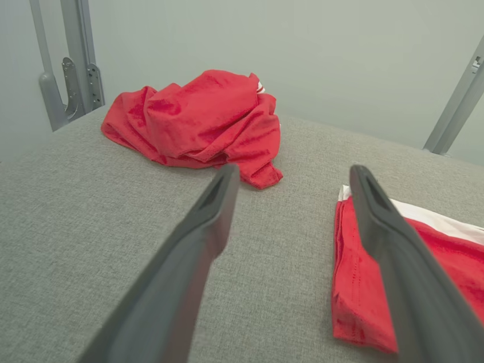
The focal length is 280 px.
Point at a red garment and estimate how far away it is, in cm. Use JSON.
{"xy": [200, 125], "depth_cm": 26.6}
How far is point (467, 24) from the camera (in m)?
0.606
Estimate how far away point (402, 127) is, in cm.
74.8
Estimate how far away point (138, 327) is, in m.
0.054
